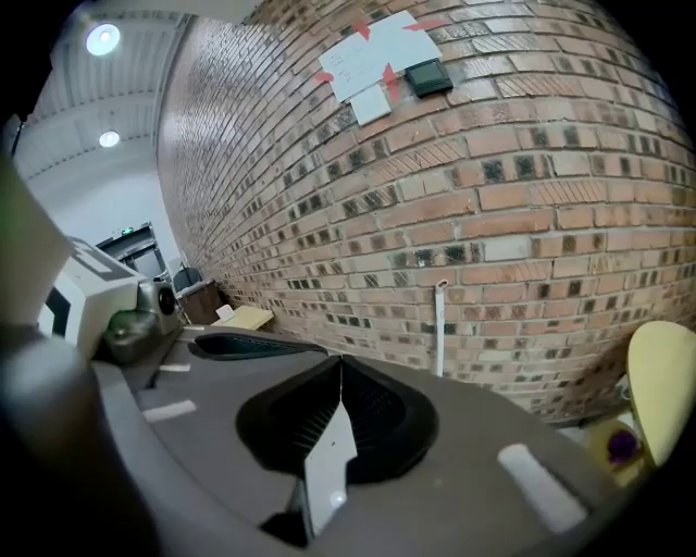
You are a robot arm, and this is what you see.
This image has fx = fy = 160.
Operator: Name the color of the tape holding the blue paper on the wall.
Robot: The paper is white; the tape is red.
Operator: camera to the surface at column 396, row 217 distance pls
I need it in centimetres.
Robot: ~40.8 cm.
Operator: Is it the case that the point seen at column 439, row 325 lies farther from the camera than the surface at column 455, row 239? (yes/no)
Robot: Yes.
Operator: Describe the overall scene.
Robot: A wide-angle view shows a gray surface with black gripper fingers in front of a reddish brick wall. A white paper is taped high on the wall, and a yellow rounded object stands at the right. On the left are a white machine-like object and a high white ceiling with round lights.
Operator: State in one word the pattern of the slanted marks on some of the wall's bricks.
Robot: Striped
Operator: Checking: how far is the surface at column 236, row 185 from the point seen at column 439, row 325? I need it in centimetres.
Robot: ~109.8 cm.
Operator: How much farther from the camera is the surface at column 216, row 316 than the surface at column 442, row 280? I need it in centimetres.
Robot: ~98.8 cm.
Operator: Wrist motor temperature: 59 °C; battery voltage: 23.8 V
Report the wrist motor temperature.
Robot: 59 °C
